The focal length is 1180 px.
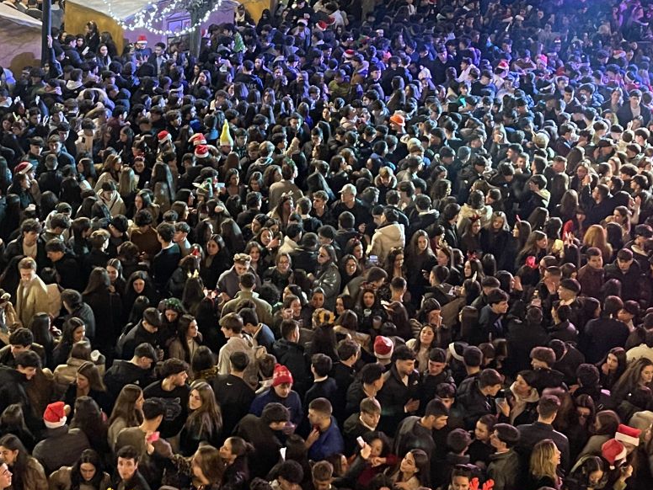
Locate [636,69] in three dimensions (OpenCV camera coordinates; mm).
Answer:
(4609, -2636, 17792)

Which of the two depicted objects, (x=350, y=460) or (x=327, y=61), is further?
(x=327, y=61)

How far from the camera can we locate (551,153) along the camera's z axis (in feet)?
43.9

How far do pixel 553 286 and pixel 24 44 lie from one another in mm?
10318

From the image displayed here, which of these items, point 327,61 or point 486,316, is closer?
point 486,316

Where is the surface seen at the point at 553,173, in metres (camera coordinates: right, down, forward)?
(2.40, -0.77, 12.76)

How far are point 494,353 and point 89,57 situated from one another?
30.7ft

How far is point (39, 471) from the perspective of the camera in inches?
267

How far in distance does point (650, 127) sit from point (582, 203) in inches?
109

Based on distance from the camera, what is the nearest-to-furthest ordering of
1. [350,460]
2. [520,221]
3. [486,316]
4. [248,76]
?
[350,460], [486,316], [520,221], [248,76]

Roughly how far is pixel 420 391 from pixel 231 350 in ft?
4.44

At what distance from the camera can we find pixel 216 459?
7.03 metres

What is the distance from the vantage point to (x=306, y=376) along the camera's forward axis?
8.72 meters

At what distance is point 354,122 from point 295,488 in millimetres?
7334

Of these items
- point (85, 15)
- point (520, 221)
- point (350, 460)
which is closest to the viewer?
point (350, 460)

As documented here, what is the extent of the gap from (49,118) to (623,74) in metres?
8.61

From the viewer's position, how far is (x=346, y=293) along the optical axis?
9662 mm

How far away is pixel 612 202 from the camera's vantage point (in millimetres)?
12324

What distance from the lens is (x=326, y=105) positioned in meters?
14.5

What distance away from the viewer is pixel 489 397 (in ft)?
26.9

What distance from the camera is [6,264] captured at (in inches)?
392

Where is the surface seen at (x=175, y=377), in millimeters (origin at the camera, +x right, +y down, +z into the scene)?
(-1000, 867, 7866)

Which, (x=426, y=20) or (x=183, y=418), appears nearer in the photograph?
(x=183, y=418)
